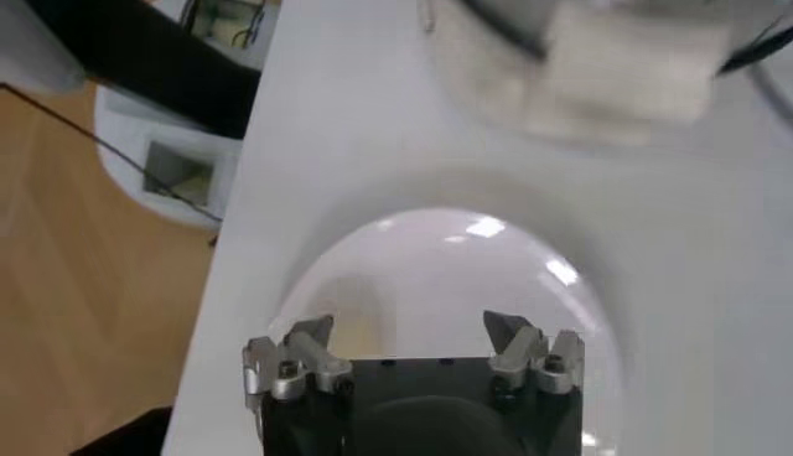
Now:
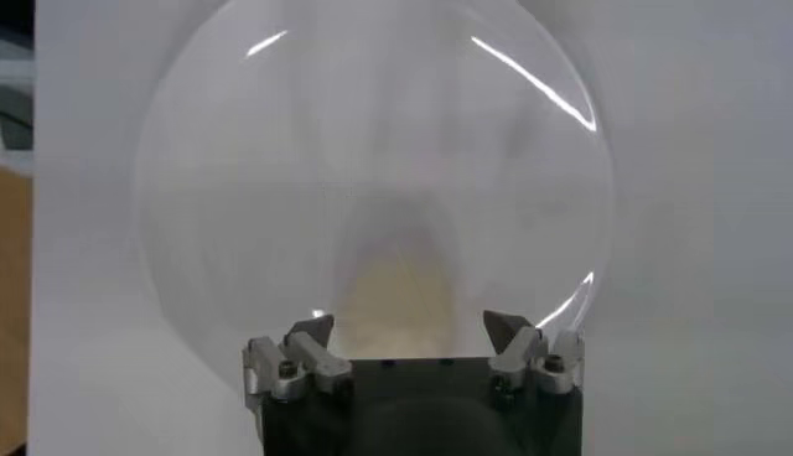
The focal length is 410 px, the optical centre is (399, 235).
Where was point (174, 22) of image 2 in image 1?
[319, 218]
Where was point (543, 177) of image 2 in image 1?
hidden
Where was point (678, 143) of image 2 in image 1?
[692, 391]
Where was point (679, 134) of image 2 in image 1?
[694, 384]
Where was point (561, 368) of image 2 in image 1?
on the gripper
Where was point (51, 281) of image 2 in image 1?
[192, 384]
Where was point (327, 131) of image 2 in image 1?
[411, 324]
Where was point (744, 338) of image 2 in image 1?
out of view
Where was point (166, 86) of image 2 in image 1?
[307, 276]
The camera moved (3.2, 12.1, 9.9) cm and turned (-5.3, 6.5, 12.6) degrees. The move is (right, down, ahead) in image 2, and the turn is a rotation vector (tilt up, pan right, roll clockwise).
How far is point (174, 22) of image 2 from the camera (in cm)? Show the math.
In image 1: (319, 218)
Lens distortion: small
Corrected for the turn = (319, 218) rotated by (5.3, -6.5, -12.6) degrees = (263, 203)
Disparity in y = 203 − 22 = 181 px
Pixels from centre = 203 − 235 = -32 px
Depth = (focal length × move down − pixels from centre × move ahead) / disparity = (410 × 12.1 − (-32) × 9.9) / 181 = (4961 − (-316.8)) / 181 = 5277.8 / 181 = 29.2 cm
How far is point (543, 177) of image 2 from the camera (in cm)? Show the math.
In image 1: hidden, so can't triangulate
Estimated depth ≈ 29.1 cm
